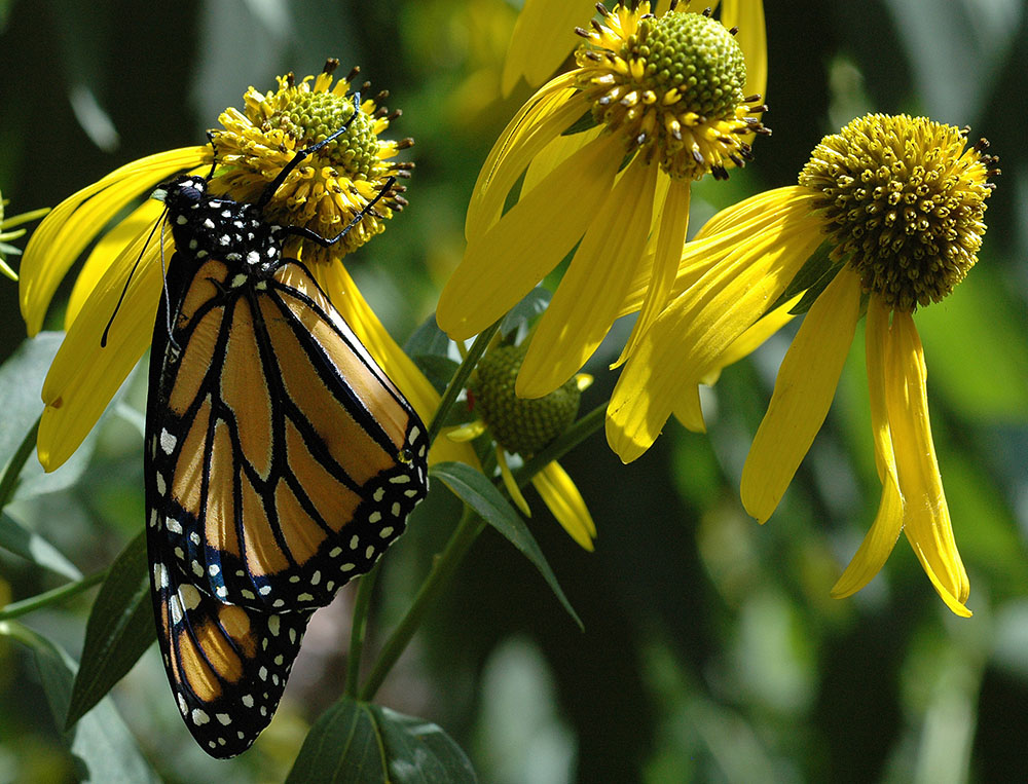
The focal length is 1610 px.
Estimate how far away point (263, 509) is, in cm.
16.0
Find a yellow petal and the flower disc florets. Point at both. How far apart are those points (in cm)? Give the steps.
Yellow petal: pixel (920, 465), depth ~ 15.7 cm
Flower disc florets: pixel (324, 170), depth ~ 15.8 cm
Offset across the image ~ 6.5 cm
Depth offset = 15.8 - 15.7 = 0.1 cm
Total distance = sqrt(offset across the image**2 + depth offset**2) = sqrt(6.5**2 + 0.1**2) = 6.5 cm
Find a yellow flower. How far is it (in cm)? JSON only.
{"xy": [874, 258], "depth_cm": 16.0}
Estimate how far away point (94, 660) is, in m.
0.152
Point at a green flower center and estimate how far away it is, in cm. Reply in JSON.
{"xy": [903, 204], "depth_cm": 16.2}
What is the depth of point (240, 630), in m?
0.156
